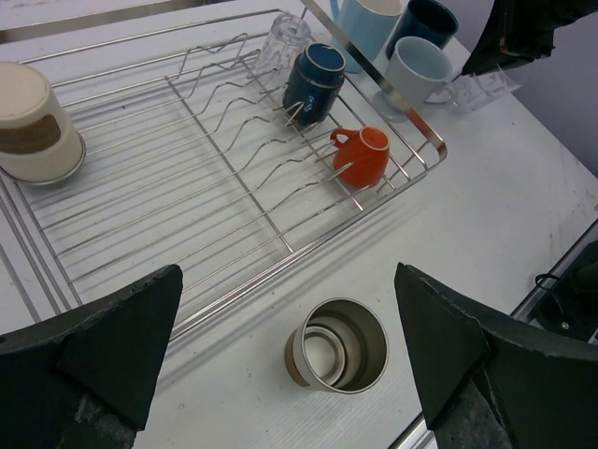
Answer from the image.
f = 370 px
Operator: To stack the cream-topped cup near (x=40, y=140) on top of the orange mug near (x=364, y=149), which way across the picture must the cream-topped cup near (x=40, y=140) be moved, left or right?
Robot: Right.
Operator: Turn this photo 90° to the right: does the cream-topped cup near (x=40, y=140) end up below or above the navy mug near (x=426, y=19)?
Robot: Above.
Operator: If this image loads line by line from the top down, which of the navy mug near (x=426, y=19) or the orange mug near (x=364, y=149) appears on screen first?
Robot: The navy mug.
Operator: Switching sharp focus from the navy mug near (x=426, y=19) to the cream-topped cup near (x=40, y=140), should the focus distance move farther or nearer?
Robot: Nearer.
